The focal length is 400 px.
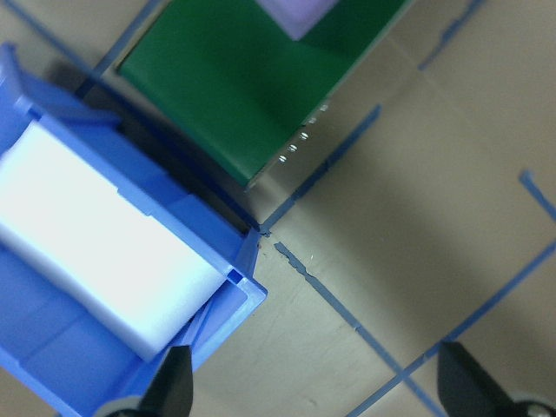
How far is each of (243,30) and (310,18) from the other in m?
0.056

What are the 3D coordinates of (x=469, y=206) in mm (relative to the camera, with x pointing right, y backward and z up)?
(203, -432, 3)

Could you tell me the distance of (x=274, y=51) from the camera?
13.30 inches

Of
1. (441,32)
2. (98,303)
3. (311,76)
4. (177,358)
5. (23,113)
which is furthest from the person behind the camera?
(98,303)

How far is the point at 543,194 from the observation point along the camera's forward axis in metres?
0.427

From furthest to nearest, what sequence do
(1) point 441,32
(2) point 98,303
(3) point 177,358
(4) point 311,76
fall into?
(2) point 98,303, (1) point 441,32, (4) point 311,76, (3) point 177,358

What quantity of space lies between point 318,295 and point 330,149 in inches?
6.49

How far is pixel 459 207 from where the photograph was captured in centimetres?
43.3

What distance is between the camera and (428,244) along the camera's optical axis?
442 millimetres

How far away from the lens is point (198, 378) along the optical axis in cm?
48.3

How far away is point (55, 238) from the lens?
0.419 m

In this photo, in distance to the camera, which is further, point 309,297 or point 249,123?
point 309,297

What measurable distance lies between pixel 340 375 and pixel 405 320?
102 millimetres

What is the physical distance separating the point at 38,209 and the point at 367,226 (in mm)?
347

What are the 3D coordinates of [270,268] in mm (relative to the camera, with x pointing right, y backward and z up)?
(-12, -454, -68)

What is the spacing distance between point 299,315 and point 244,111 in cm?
24.3

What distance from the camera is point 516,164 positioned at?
42.2 centimetres

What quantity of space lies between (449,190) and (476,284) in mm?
112

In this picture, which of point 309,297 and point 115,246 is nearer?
point 115,246

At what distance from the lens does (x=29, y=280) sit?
415 millimetres

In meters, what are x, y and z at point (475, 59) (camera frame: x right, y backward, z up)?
(0.196, -0.405, 0.151)

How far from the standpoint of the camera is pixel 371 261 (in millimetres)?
447

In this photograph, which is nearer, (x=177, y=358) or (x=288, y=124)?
(x=177, y=358)
